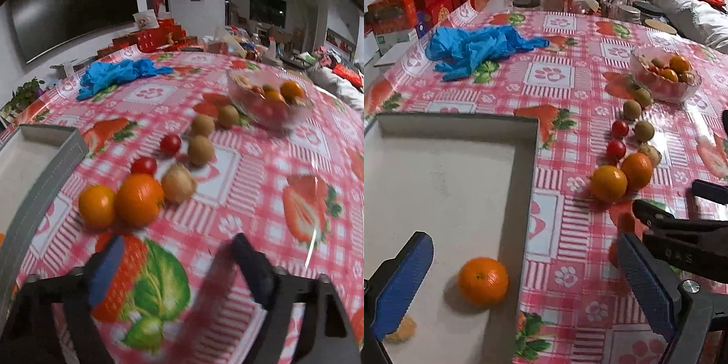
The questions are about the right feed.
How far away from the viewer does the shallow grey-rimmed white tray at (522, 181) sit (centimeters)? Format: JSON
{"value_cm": 25}
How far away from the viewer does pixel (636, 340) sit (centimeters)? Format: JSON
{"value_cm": 17}
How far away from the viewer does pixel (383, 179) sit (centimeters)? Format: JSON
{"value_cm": 24}
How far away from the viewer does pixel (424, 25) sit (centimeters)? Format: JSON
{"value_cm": 146}
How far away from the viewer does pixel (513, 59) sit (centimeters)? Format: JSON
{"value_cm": 39}
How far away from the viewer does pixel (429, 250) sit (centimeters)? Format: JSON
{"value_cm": 10}
